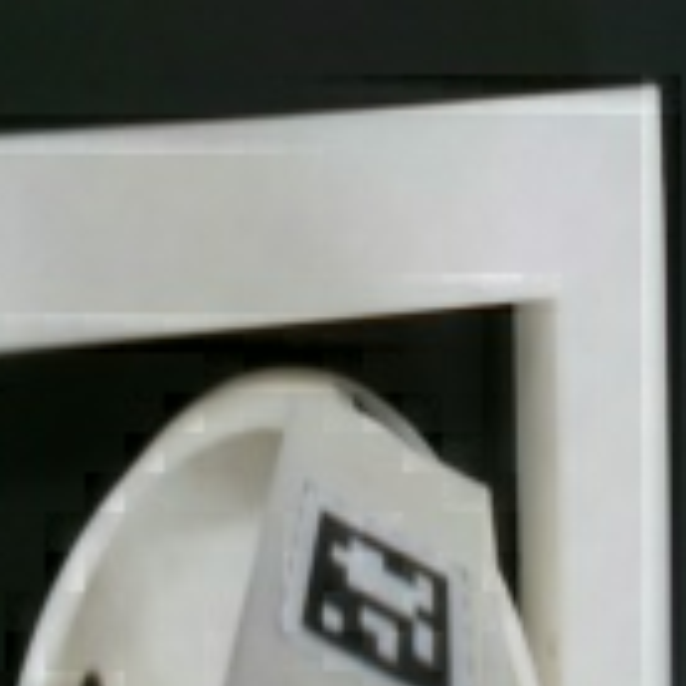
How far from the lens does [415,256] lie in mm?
138

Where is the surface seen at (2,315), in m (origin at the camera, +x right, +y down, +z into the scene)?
(-0.057, -0.003, 0.135)

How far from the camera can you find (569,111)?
139 mm

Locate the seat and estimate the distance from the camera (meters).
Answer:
(206, 643), 0.161 meters

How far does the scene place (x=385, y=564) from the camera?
112 mm

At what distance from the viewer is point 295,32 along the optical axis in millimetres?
165

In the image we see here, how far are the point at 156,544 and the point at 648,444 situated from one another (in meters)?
0.095

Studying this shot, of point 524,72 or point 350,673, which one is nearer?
point 350,673

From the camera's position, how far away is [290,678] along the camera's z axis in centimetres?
9.1

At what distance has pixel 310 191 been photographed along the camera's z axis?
13.7 cm

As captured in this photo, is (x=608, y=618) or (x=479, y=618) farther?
(x=608, y=618)

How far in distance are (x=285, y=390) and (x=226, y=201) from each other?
24 mm

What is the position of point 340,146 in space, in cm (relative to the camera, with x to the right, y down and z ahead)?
(0.0, -1.9, 13.6)

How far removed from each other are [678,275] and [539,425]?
4.3 cm

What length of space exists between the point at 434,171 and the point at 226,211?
3.7 centimetres

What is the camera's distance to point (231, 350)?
0.167 metres

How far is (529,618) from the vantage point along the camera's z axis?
6.40 inches

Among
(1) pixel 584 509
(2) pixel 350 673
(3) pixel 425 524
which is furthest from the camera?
(1) pixel 584 509
